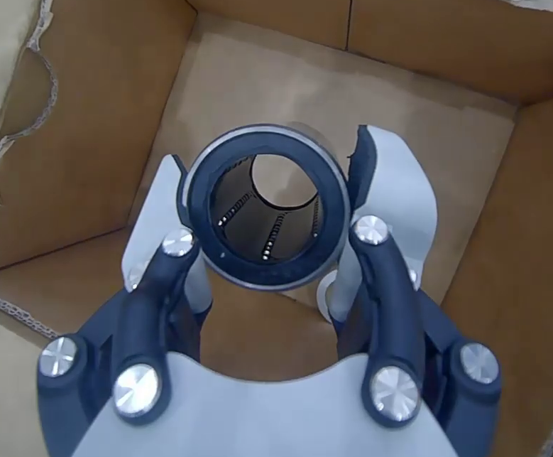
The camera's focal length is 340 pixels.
Prompt: Checking: how far is the point at (362, 134) from the metal cylinder at (270, 269)?
Response: Approx. 47 millimeters.

Prompt: Depth of the point at (393, 89) from the viewer?
Response: Approx. 256 millimeters.

Prompt: please estimate depth for the metal cylinder at (270, 269)
Response: Approx. 99 millimeters.

